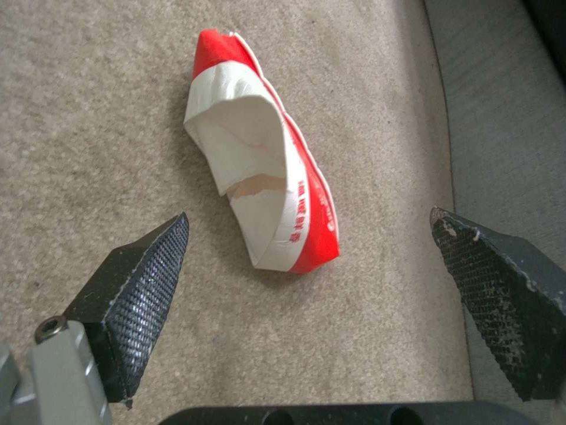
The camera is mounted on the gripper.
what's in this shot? A crumpled red-and-white paper item lies on beige carpet between two dark textured gripper fingers, with a grey fabric surface along the right side.
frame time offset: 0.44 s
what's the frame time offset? The frame time offset is 0.44 s.
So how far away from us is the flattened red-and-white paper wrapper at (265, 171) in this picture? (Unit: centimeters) 21.2cm
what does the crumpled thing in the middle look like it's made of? It looks like thin paper or card.
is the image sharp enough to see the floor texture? Yes, the speckled floor texture is visible.
